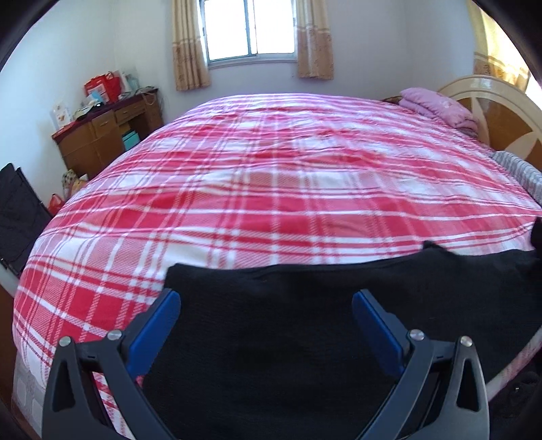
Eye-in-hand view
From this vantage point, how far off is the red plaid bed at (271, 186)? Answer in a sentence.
The depth is 26.3 centimeters.

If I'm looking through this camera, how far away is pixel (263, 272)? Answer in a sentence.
Pixel (263, 272) sits about 14.8 centimeters away.

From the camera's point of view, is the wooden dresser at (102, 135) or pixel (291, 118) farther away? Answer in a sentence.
I'd go with the wooden dresser at (102, 135).

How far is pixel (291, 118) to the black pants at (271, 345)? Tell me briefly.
About 59.2 centimeters.

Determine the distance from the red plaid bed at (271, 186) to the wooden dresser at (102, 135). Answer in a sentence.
My estimate is 175.9 centimeters.

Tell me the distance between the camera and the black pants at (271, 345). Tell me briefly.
Roughly 11.5 centimeters.

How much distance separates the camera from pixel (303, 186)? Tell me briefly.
Looks like 26.5 centimeters.

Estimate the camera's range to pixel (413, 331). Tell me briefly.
Roughly 6.2 centimeters.

